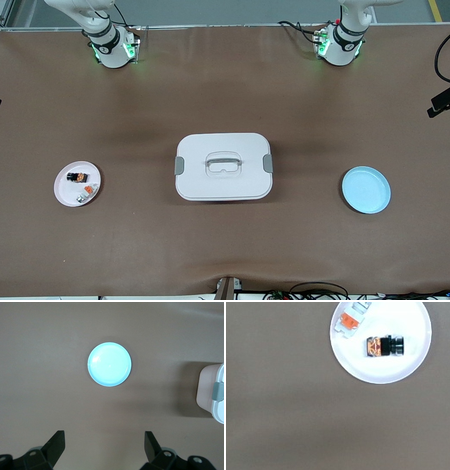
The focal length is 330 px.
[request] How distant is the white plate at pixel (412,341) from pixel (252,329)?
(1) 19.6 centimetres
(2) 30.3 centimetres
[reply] (2)
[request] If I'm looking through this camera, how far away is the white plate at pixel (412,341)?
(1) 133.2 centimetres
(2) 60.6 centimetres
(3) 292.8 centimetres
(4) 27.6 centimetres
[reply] (2)
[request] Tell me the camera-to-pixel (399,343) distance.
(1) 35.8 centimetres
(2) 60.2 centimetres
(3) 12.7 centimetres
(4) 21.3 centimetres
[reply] (2)
